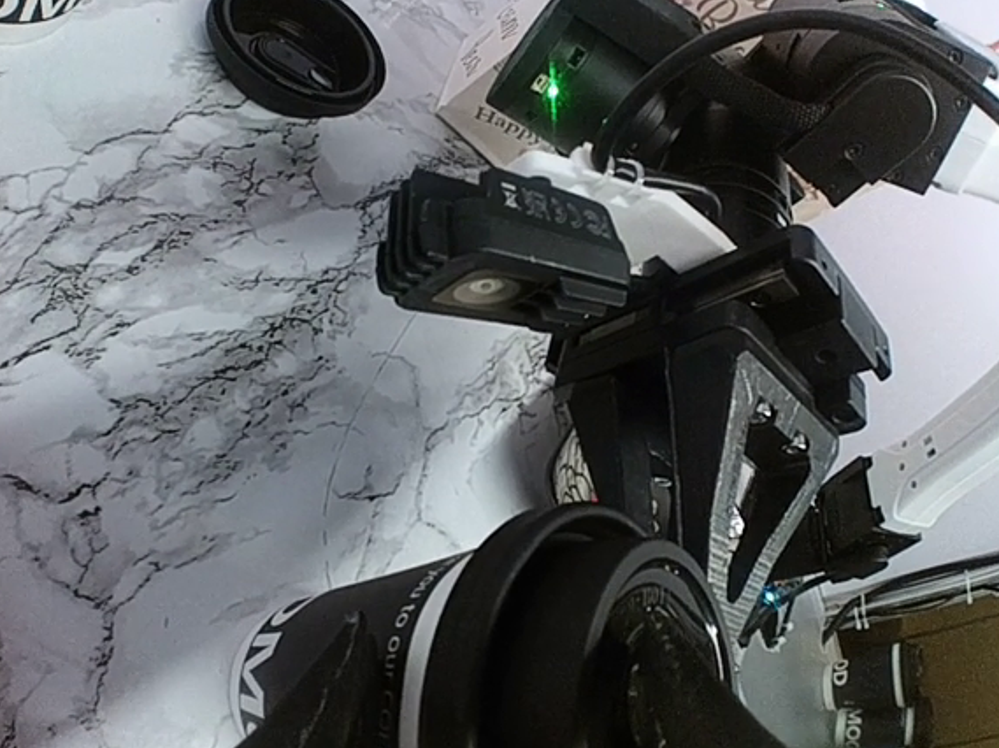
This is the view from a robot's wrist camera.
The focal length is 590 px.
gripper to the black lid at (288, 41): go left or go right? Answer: left
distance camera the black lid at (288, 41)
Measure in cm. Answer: 24.6
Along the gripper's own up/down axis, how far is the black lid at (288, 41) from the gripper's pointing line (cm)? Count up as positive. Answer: 11.5
